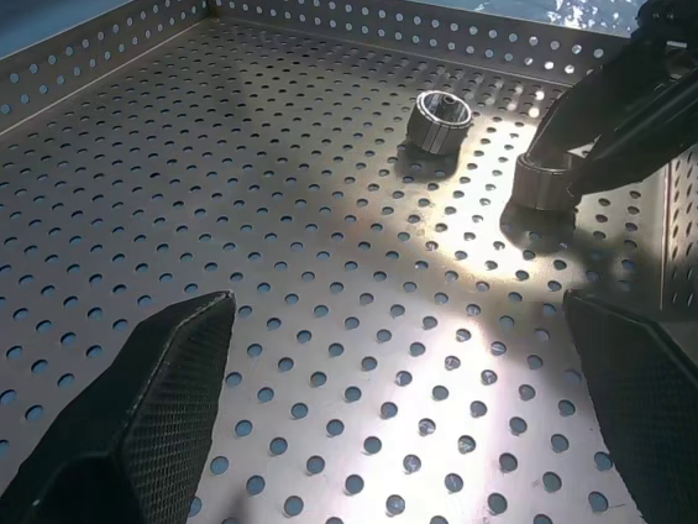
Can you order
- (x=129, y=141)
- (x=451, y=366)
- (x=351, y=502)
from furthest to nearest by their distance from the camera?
1. (x=129, y=141)
2. (x=451, y=366)
3. (x=351, y=502)

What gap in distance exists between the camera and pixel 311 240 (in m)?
0.234

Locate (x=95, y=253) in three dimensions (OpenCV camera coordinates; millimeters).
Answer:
(-119, -4, 227)

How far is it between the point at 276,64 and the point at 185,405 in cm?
32.7

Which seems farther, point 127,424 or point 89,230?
point 89,230

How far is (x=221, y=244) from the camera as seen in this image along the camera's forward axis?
23.1 centimetres

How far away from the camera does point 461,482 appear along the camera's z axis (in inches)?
6.24

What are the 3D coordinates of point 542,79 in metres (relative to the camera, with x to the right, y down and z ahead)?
(0.136, -0.129, 0.343)

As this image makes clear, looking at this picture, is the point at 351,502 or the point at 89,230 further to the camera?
the point at 89,230

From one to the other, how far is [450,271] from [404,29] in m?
0.223

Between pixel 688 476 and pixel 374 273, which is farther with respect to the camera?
pixel 374 273

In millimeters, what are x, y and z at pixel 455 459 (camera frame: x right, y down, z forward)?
(36, 66, 164)

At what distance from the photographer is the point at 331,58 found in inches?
14.31

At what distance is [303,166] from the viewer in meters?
0.276

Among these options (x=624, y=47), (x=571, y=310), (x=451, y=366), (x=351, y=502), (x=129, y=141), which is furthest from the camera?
(x=129, y=141)

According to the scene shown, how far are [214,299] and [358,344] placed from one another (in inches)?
4.24

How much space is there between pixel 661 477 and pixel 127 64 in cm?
39.8

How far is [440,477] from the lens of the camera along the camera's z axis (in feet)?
0.523

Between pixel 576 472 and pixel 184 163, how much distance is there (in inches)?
9.40

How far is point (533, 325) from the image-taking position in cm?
20.2

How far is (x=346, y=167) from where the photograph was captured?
274 millimetres

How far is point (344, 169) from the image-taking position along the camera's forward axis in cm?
27.2

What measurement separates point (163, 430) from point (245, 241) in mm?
169
